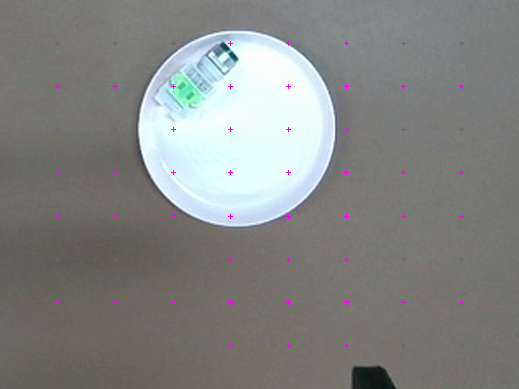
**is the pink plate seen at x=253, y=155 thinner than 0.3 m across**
Yes.

